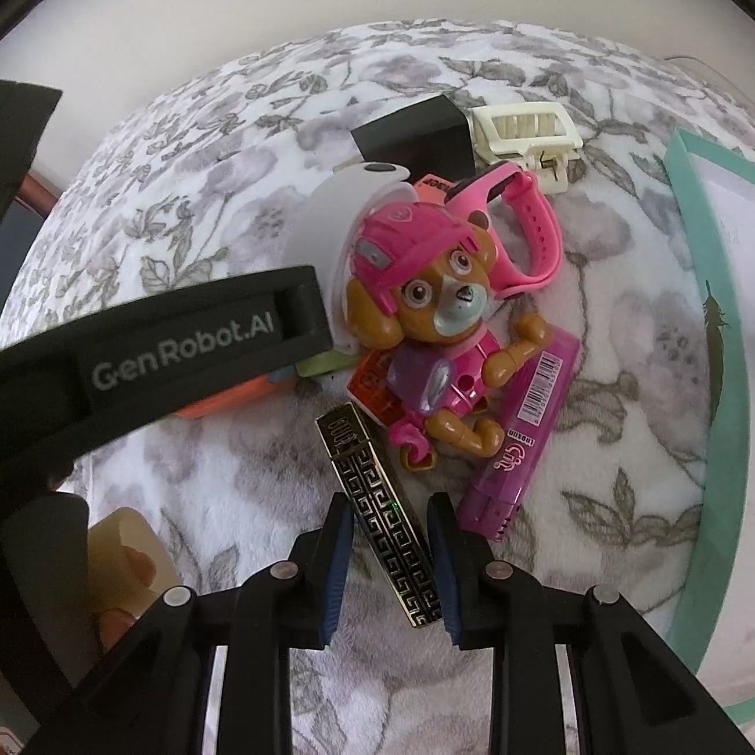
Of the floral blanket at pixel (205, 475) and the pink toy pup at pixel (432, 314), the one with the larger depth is the floral blanket.
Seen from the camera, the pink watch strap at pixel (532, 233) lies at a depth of 13.4 centimeters.
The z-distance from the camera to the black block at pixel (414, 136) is 12.3 centimeters.
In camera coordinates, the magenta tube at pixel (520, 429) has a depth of 11.5 centimeters.
